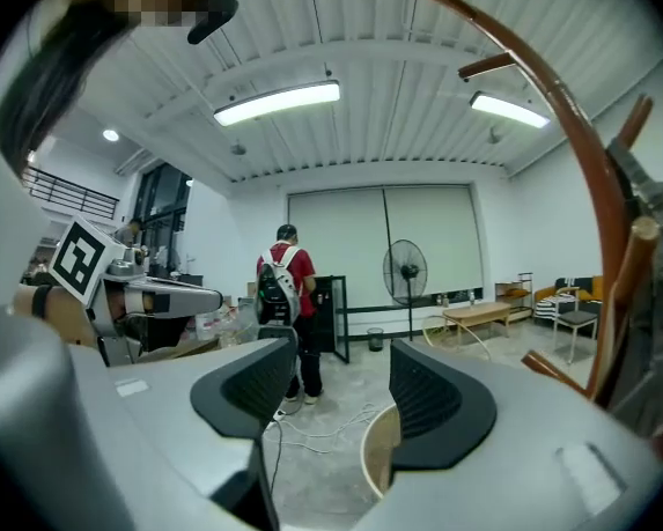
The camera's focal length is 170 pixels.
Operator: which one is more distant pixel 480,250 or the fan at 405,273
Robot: pixel 480,250
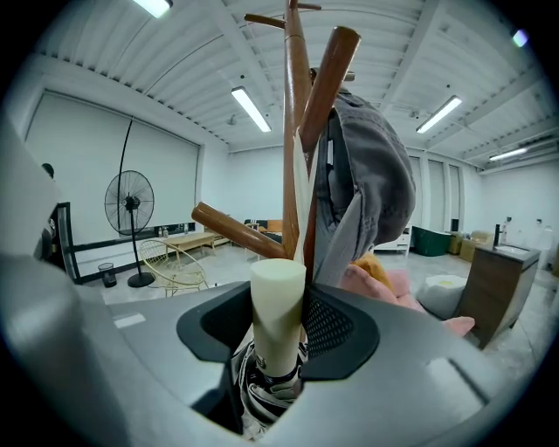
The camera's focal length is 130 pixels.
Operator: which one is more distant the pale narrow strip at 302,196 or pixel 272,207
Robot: pixel 272,207
